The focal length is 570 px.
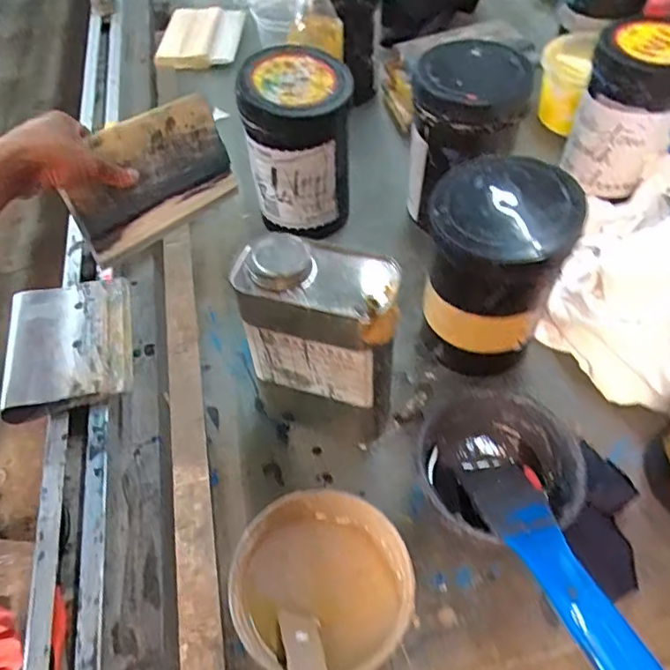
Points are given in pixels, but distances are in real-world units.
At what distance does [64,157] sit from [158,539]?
1.039ft

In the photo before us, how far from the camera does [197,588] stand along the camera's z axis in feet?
4.087

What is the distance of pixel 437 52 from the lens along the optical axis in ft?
1.828

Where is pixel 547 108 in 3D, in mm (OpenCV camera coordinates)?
(273, -292, 735)

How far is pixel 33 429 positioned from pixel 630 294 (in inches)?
52.13

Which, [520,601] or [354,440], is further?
[354,440]

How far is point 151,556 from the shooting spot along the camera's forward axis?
1.460 feet

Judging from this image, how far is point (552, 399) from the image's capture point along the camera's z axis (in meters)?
0.523

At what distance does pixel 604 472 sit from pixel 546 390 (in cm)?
8.8

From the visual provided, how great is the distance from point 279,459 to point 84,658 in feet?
0.644

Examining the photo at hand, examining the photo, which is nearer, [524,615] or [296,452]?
[524,615]

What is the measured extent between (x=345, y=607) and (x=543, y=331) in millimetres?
324

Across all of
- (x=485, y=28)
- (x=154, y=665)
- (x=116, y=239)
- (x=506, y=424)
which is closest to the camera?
(x=154, y=665)

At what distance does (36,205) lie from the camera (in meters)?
1.332

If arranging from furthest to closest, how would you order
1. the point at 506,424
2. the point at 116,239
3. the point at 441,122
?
1. the point at 116,239
2. the point at 441,122
3. the point at 506,424

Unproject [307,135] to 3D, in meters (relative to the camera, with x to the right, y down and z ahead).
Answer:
(-0.026, -0.185, 0.527)

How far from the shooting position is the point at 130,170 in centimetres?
54.5

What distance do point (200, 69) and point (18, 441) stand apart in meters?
1.011

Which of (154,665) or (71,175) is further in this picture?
(71,175)

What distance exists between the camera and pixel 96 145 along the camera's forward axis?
519 millimetres

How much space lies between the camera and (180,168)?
2.044ft

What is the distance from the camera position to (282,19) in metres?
1.016

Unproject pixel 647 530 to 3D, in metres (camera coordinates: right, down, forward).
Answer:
(0.243, 0.152, 0.444)
